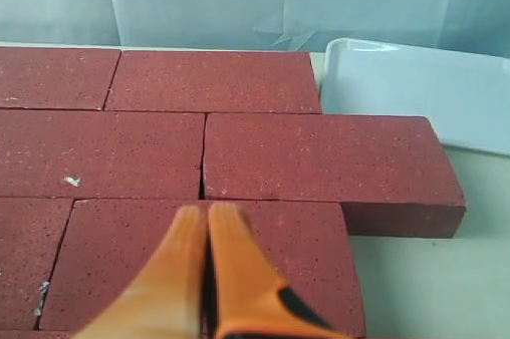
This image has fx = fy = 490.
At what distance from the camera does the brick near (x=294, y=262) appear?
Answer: Estimated at 396 mm.
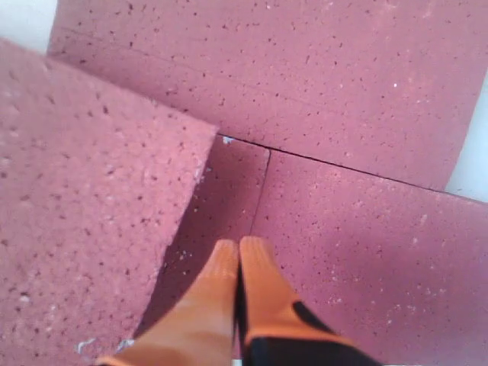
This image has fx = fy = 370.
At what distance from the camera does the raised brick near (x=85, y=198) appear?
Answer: Estimated at 129 mm.
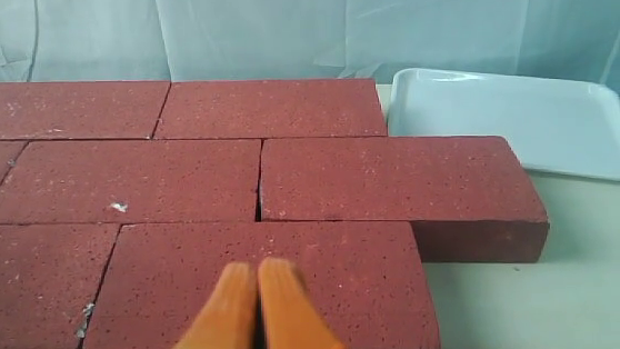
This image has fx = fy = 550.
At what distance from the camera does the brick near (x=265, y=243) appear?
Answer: Estimated at 431 mm.
